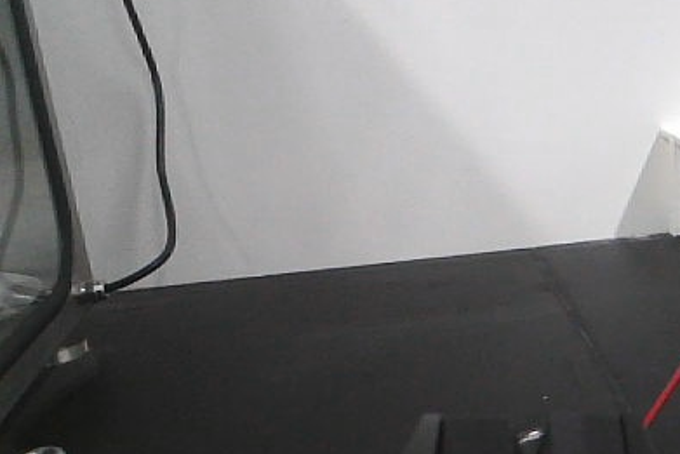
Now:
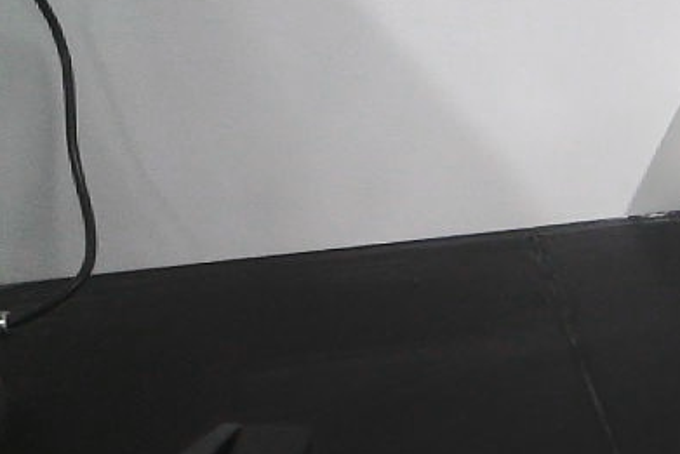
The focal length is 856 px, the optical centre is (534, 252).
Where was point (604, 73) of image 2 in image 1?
[591, 113]
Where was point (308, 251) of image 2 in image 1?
[344, 266]
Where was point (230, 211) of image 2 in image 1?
[281, 230]
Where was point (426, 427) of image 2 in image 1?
[447, 359]
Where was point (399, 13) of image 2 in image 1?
[424, 63]
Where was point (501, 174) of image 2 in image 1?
[508, 199]
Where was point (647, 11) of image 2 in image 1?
[624, 61]
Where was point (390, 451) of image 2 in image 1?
[417, 373]
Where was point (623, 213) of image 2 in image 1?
[612, 235]
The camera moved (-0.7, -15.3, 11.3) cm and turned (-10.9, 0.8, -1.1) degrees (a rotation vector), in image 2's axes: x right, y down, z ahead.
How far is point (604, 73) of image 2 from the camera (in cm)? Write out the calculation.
Match in image 1: (591, 113)
Lens distortion: small
With the camera's turn undone = (591, 113) rotated by (10.9, -0.8, 1.1) degrees = (586, -60)
Disparity in y = -60 - 73 = -133 px
Pixels from centre = -60 - 252 = -312 px
Depth = (focal length · move down - pixels from centre · move ahead) / disparity = (856 · (-15.3) - (-312) · 11.3) / (-133) = (-13096.8 - (-3525.6)) / (-133) = -9571.2 / (-133) = 72.0 cm
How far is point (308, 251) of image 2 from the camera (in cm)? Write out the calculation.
Match in image 1: (344, 266)
Lens distortion: small
With the camera's turn undone = (344, 266) rotated by (10.9, -0.8, 1.1) degrees = (330, 98)
Disparity in y = 98 - 251 = -153 px
Pixels from centre = 98 - 252 = -154 px
Depth = (focal length · move down - pixels from centre · move ahead) / disparity = (856 · (-15.3) - (-154) · 11.3) / (-153) = (-13096.8 - (-1740.2)) / (-153) = -11356.6 / (-153) = 74.2 cm
